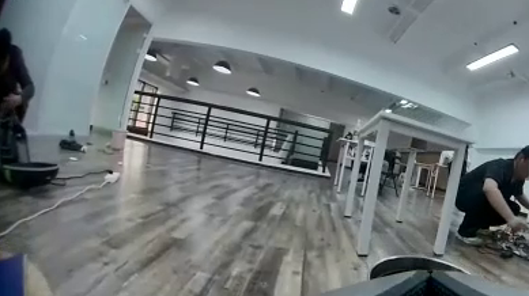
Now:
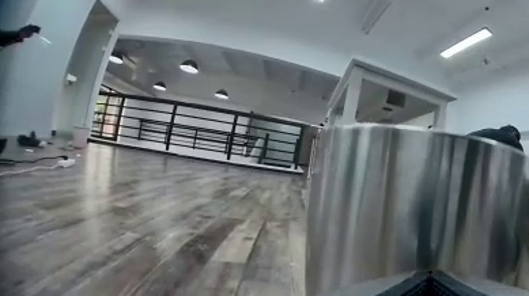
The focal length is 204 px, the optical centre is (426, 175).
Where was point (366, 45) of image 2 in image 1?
[393, 56]
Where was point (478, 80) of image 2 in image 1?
[503, 92]
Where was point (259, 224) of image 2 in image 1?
[300, 255]
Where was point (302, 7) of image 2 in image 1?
[331, 18]
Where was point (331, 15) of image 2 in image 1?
[359, 26]
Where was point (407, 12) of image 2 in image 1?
[434, 25]
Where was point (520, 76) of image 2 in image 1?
out of view
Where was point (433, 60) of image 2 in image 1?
[458, 71]
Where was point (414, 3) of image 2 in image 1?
[441, 16]
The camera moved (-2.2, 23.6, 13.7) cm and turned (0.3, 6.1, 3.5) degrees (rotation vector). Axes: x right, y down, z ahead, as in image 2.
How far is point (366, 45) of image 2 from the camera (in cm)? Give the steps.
Same point in image 1: (393, 56)
Lens distortion: too large to triangulate
Depth by eye ≈ 412.5 cm
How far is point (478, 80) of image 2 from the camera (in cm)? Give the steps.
Same point in image 1: (503, 92)
Lens distortion: too large to triangulate
Depth by eye ≈ 492.3 cm
